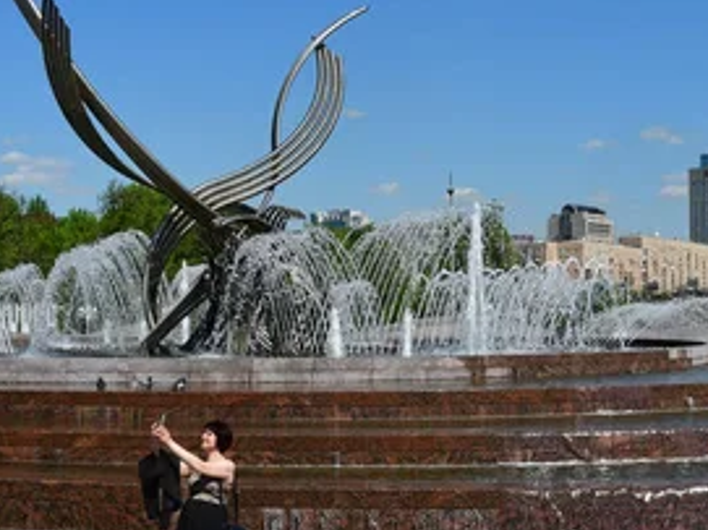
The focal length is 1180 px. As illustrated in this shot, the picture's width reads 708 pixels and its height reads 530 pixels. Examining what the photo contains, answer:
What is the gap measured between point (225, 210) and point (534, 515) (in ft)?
34.9

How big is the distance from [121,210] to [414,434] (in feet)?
184

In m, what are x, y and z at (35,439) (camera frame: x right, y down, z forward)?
(-2.99, 1.66, 11.60)

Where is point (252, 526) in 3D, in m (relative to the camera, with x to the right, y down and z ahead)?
(-0.75, 1.97, 9.04)

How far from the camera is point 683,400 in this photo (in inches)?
513

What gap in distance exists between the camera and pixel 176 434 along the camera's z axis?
11768 millimetres

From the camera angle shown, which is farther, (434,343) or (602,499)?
(434,343)

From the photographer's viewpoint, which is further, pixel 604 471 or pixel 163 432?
pixel 604 471

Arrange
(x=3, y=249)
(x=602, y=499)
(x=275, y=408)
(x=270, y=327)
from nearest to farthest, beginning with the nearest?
(x=602, y=499)
(x=275, y=408)
(x=270, y=327)
(x=3, y=249)

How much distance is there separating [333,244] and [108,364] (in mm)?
6943

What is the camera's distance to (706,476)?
385 inches

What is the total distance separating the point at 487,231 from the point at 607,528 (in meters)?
47.9

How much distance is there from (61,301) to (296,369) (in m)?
32.7

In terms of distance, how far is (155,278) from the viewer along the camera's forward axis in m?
19.8

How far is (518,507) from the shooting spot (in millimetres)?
8734

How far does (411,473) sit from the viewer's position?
33.8 feet

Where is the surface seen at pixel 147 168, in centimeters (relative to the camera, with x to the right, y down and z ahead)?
(-273, -129, 1611)

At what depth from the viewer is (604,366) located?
53.3 ft

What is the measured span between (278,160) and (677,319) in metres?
31.1

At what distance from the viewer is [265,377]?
1489 centimetres

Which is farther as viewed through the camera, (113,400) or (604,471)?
(113,400)

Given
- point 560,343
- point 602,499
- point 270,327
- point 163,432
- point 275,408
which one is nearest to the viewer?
point 163,432

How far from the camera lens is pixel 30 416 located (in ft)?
41.5
